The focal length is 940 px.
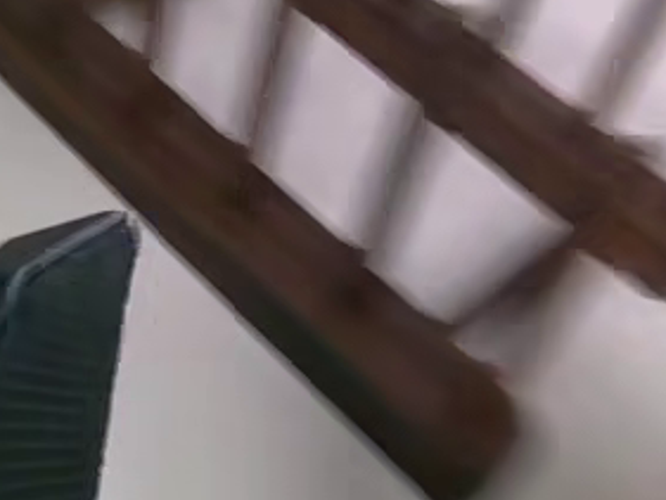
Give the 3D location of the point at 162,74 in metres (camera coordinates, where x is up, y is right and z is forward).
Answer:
(0.051, -0.049, 0.271)

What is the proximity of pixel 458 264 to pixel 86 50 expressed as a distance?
113mm

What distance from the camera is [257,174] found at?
0.761ft

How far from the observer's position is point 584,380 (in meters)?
0.229

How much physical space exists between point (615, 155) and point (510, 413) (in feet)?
0.304

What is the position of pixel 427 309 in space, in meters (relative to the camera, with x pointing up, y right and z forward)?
(-0.014, 0.024, 0.232)

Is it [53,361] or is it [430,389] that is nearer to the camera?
[53,361]

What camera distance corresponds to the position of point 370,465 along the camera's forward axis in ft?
0.673

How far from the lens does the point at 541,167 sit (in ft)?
0.847

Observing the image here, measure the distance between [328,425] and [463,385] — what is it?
3.1 cm

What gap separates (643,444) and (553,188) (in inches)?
2.91

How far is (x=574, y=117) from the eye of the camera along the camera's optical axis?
0.267 metres

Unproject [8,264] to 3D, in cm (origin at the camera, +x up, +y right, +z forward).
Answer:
(-0.1, -2.7, 7.9)

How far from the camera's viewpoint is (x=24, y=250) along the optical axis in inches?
3.29

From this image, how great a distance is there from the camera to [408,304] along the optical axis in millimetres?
215

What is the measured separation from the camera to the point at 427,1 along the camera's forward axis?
28.3 centimetres

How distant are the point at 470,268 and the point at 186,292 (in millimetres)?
73

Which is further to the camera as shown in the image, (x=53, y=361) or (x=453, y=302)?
(x=453, y=302)

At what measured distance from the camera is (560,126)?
26.3cm

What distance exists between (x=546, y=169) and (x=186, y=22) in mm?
120
